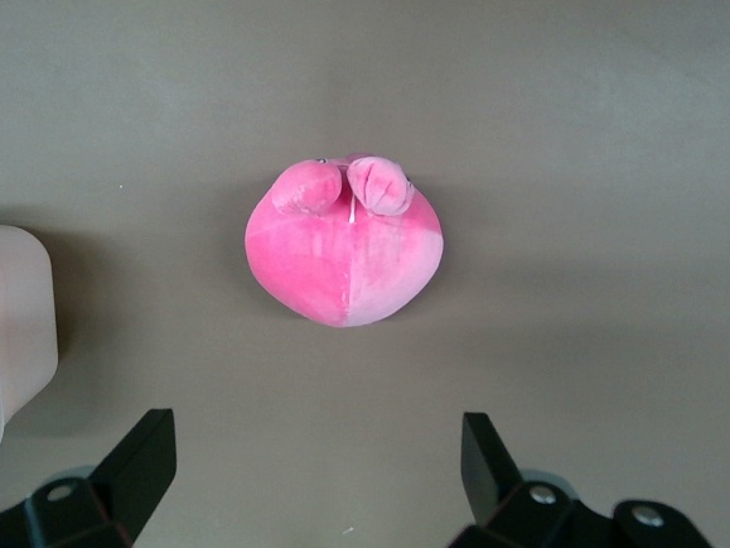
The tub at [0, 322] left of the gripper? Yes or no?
Yes

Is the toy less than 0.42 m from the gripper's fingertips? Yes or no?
Yes

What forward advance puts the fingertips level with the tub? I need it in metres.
About 0.269 m, forward only.

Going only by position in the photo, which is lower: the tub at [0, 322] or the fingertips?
In the photo, the fingertips appear lower than the tub at [0, 322].

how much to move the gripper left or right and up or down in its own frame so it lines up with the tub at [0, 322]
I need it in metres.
The gripper should go 0.305 m left and 0.039 m down.

